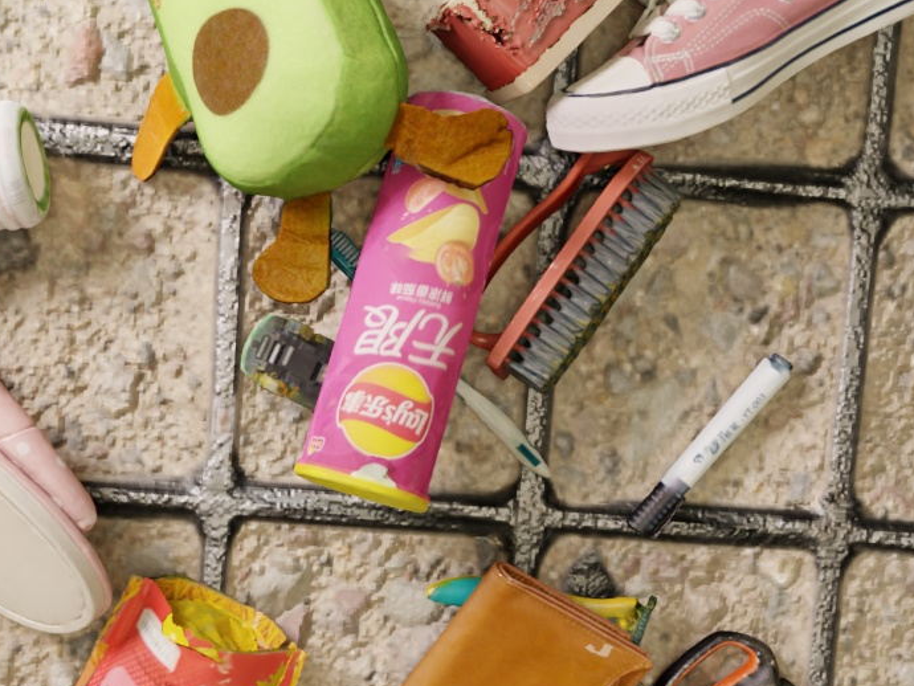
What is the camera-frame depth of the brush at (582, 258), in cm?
66.6
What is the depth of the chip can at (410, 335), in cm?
63.7
